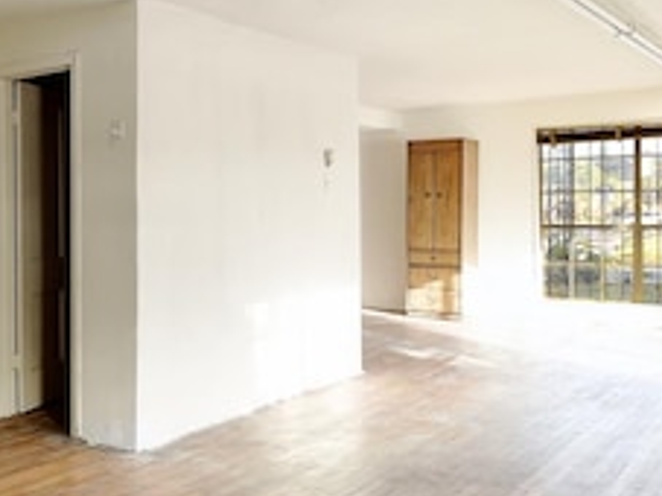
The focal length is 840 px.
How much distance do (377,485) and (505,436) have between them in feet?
4.16

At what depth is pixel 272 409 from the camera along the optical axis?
18.3 feet

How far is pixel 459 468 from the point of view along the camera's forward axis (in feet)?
15.0

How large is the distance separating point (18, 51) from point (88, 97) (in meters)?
0.68

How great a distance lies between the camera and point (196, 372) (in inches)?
195

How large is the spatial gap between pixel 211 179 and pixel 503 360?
361 centimetres

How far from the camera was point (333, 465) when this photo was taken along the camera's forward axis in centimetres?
449

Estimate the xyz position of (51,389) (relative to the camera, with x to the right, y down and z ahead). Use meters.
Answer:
(-1.93, 0.97, 5.61)

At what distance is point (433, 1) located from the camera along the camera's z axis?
4.93 metres

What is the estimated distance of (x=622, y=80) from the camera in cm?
877

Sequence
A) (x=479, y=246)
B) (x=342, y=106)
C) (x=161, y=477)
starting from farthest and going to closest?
(x=479, y=246) → (x=342, y=106) → (x=161, y=477)

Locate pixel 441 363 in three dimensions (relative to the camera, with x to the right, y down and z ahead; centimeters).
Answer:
(83, 92, 744)

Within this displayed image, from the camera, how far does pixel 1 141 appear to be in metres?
4.95

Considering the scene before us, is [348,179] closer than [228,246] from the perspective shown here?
No

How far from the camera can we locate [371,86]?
28.1 feet

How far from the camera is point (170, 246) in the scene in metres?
4.68

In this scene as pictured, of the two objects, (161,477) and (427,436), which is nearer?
(161,477)

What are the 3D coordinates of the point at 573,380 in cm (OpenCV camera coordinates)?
(170, 95, 690)

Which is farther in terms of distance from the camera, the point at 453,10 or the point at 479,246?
the point at 479,246

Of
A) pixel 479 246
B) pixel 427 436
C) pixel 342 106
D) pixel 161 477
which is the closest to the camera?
pixel 161 477

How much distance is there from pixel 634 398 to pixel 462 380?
44.0 inches

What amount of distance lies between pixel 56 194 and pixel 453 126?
6.13 m

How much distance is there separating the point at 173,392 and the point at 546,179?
653 centimetres
